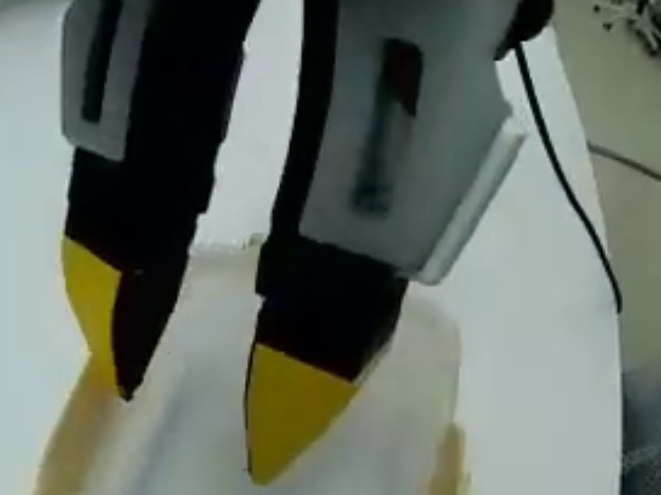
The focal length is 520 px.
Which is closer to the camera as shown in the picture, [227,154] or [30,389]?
[30,389]

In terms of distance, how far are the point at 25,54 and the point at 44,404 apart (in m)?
0.363

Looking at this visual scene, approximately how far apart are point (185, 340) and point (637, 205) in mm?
1929

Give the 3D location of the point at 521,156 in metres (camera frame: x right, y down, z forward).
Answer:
(0.146, -0.072, 0.370)

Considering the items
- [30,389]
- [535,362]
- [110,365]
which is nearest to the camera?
[110,365]

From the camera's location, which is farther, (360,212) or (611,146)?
(611,146)

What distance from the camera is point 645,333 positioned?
1.336 metres

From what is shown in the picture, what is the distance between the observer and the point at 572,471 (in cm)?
21.9

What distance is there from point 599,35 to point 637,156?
1.339 meters

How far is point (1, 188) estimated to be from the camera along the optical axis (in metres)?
0.290

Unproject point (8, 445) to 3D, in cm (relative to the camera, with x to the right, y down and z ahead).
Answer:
(-14.7, 8.8, 18.9)

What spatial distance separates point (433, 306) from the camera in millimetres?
271

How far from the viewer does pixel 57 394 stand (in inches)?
8.26

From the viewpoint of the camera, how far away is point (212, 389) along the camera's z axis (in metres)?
0.224

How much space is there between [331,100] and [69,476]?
0.650 feet

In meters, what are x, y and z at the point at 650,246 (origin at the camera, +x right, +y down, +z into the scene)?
(1.138, -0.043, 1.574)

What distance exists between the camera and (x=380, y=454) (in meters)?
0.215

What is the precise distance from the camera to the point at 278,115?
36.0 centimetres

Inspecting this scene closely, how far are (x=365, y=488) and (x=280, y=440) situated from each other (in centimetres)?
12.2

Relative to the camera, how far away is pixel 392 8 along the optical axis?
0.070 metres

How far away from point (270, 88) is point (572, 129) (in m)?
0.260

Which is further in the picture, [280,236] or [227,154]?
[227,154]

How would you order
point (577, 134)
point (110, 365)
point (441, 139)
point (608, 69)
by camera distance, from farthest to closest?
point (608, 69) → point (577, 134) → point (110, 365) → point (441, 139)
